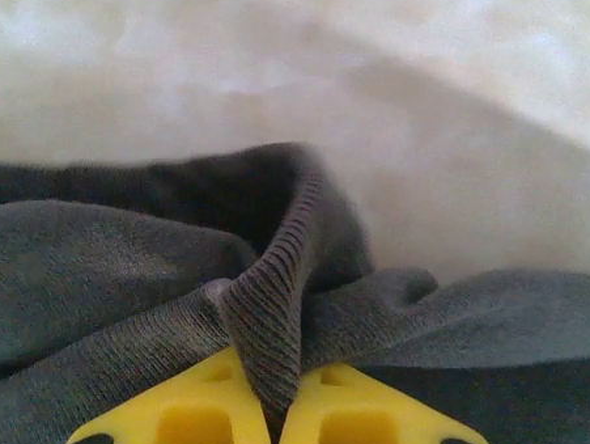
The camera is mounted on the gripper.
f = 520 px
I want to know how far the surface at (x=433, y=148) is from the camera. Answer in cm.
~15.8 cm.
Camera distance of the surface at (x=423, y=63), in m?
~0.152 m.
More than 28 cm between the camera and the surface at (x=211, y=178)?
Nope.
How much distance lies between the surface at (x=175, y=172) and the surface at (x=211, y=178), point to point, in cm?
~0.9 cm.
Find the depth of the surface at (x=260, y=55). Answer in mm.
~135 mm.
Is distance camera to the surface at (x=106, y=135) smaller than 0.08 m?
Nope.
